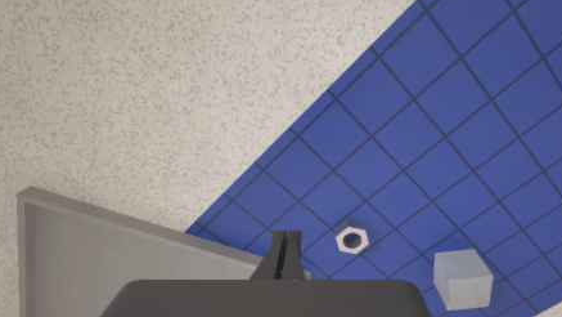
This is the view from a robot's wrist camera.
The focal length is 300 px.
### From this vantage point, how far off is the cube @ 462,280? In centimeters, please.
The camera is 22.9 centimeters from the cube @ 462,280.

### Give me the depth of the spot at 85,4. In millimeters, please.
Maybe 220 millimeters.

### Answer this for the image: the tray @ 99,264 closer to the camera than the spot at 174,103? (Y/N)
N.

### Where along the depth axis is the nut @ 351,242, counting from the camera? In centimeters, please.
Approximately 26.1 centimeters.

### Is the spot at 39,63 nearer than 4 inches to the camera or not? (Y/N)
N.

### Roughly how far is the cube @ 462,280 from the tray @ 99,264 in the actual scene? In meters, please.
Around 0.326 meters.

